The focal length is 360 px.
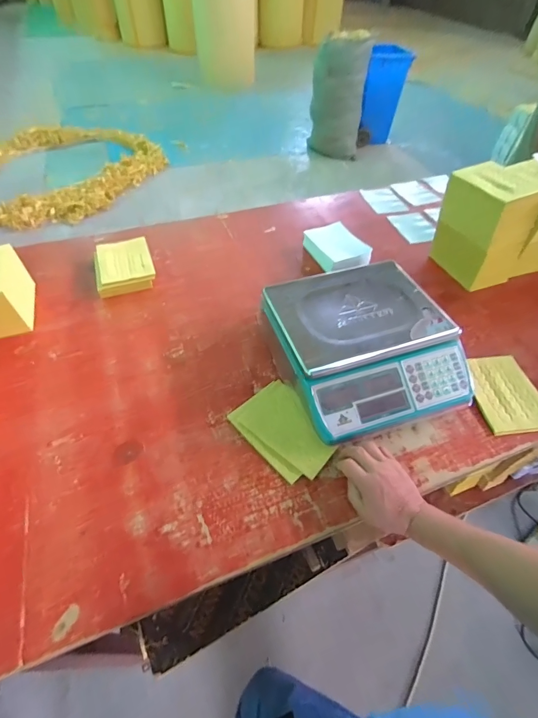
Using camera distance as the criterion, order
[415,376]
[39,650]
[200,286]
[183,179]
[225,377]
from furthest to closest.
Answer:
[183,179], [200,286], [225,377], [415,376], [39,650]

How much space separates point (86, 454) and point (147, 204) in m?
2.32

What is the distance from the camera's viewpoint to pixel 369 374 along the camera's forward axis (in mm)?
592

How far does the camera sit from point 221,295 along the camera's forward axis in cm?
80.5

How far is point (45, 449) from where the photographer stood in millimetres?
576

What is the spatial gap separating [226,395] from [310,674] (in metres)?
1.03

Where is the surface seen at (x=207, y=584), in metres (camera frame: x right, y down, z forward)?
(-0.080, 0.292, 0.465)

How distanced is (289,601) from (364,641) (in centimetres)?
28.5

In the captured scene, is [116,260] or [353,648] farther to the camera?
[353,648]

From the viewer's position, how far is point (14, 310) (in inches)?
27.24

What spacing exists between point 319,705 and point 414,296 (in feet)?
2.28

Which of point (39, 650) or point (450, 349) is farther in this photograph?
point (450, 349)

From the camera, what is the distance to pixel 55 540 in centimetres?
49.5

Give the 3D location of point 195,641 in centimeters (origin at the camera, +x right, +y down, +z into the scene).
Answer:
(-17.3, 67.0, 85.2)

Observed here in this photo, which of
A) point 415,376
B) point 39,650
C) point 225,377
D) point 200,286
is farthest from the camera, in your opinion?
point 200,286

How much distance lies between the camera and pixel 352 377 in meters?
0.60

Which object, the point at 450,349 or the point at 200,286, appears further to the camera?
the point at 200,286

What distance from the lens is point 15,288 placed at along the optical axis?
28.17 inches

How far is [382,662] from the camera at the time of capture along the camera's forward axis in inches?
45.36

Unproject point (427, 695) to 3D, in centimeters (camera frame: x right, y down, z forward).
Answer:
(51.1, 108.1, 115.3)

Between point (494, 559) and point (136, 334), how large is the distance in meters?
0.68

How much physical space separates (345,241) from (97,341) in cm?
61.7

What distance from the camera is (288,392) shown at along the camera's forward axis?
645 millimetres
